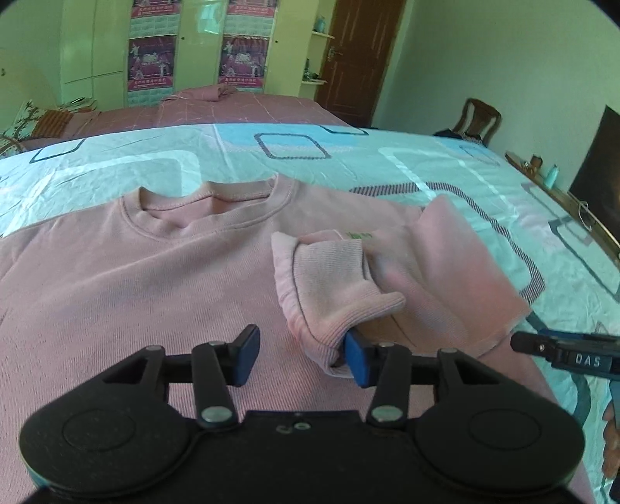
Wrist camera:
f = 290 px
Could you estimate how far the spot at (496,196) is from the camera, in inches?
18.5 in or so.
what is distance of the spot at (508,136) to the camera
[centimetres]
It's about 171.6 cm away.
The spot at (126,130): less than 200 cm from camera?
yes
